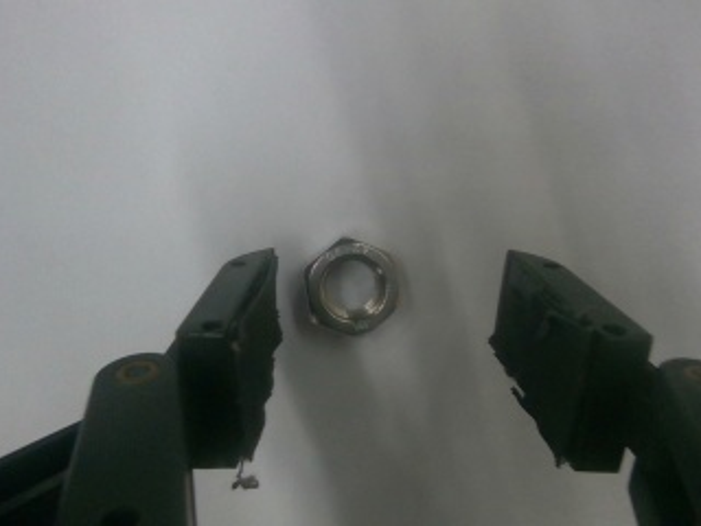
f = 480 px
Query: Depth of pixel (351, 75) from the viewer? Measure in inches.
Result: Estimated at 4.7 in.
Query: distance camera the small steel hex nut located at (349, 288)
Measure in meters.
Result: The camera is 0.122 m from the small steel hex nut located at (349, 288).
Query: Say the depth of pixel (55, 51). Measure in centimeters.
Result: Somewhere near 11.1 cm.
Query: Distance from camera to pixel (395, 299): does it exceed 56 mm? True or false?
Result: True.
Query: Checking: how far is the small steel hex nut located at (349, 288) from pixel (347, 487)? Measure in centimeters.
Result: Best guess: 5.3 cm.
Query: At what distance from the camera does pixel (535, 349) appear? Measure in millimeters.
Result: 81 mm, roughly.
